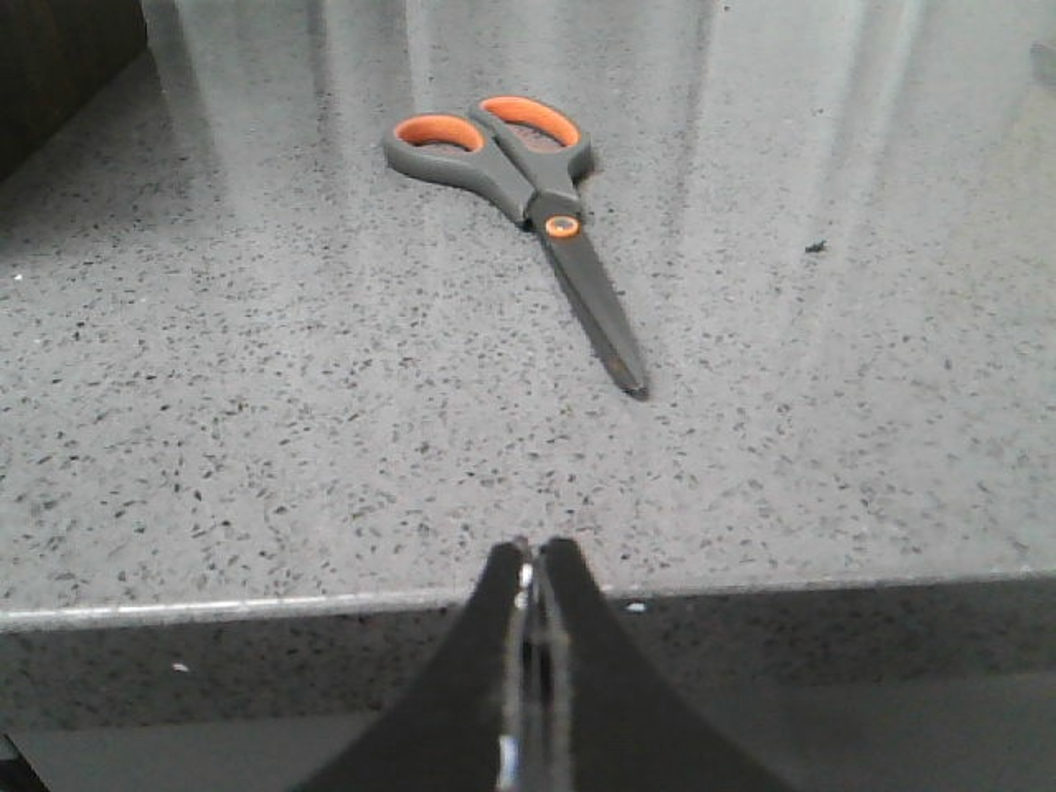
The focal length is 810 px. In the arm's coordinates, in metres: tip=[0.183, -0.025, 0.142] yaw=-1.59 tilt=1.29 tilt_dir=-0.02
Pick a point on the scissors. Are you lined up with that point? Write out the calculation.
Scissors: at (489, 157)
Spot straight below the gripper: (541, 736)
Error right in the image ≈ -0.012 m
Error up in the image ≈ 0.222 m
Image right, in the arm's axes = (cos(yaw), sin(yaw)) = (cos(-1.59), sin(-1.59)) = (-0.019, -1.000)
Image up, in the arm's axes = (-sin(yaw), cos(yaw)) = (1.000, -0.019)
Move = error right × image right + error up × image up = -0.012 × (-0.019, -1.000) + 0.222 × (1.000, -0.019) = (0.222, 0.008) m
New position = tip + move = (0.183, -0.025) + (0.222, 0.008) = (0.405, -0.017) m
Distance to move = √(0.222² + 0.008²) = 0.222 m
Lined up (within 0.02 m)? 0.222 ≥ 0.02, so no
